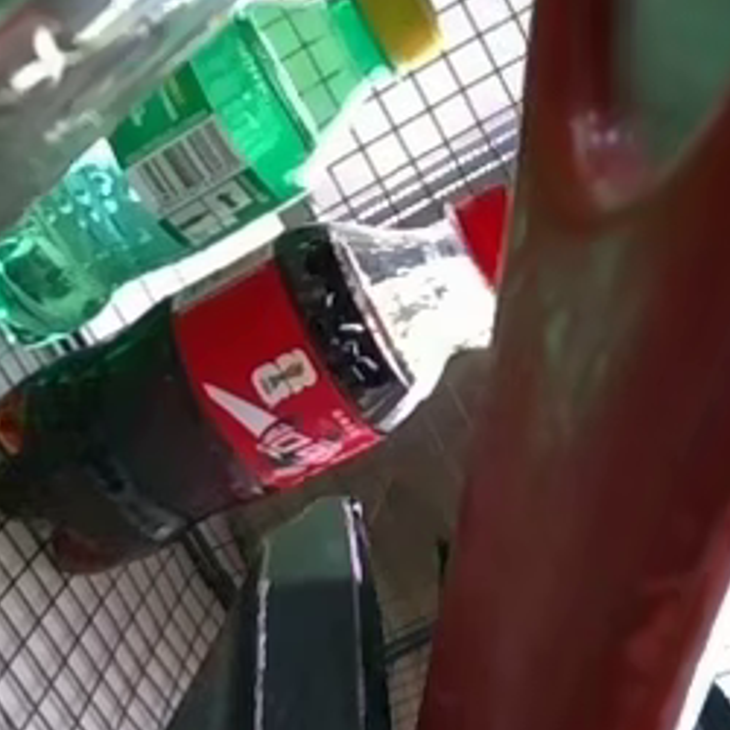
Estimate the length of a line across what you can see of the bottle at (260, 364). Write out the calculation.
Actual size: about 5.4 cm
Endpoints: (216, 285), (320, 471)
Size in pixels = sqrt((320 - 216)^2 + (471 - 285)^2) = 213 px
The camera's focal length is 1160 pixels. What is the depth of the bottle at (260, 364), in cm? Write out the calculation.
Distance = focal length * actual size / size in pixels = 1160 * 5.4 / 213 = 29.4 cm
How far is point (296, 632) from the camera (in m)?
0.077
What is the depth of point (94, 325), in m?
0.348
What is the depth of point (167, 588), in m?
0.383
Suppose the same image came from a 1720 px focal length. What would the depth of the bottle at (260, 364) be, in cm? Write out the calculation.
Distance = focal length * actual size / size in pixels = 1720 * 5.4 / 213 = 43.6 cm
